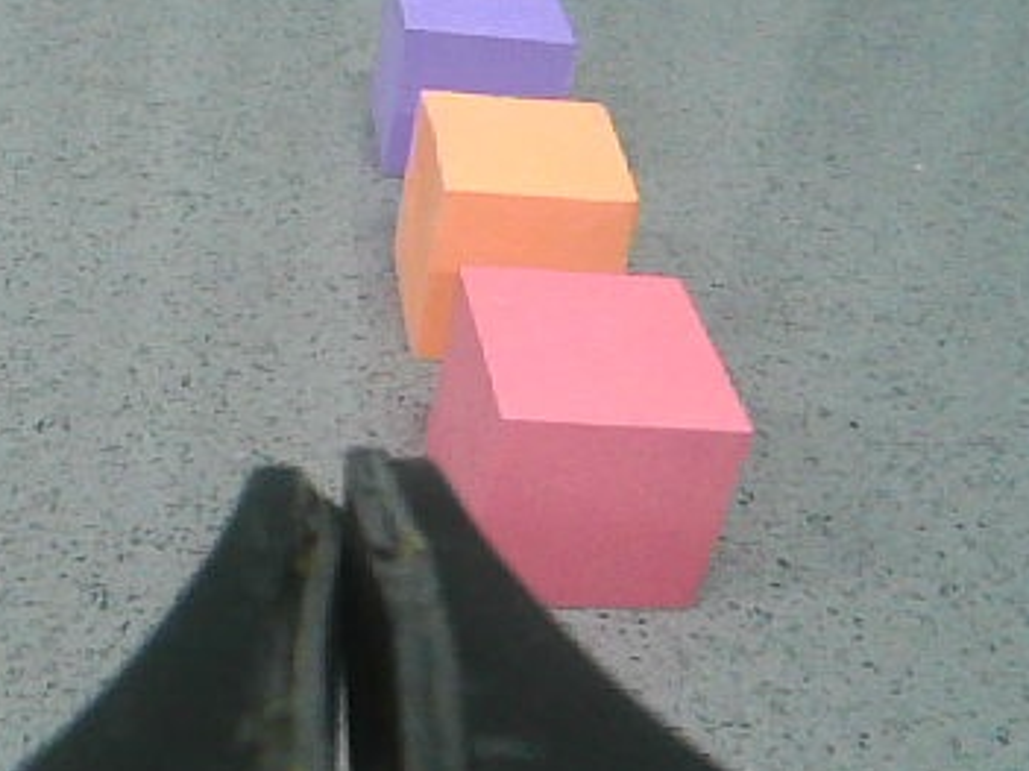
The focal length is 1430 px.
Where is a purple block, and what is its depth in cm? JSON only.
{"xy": [461, 30], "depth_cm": 49.8}
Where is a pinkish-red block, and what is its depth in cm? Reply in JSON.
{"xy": [590, 426], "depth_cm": 32.6}
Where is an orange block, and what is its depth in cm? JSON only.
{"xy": [520, 180], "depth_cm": 41.1}
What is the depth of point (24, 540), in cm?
35.6
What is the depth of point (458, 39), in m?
0.50
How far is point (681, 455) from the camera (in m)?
0.33
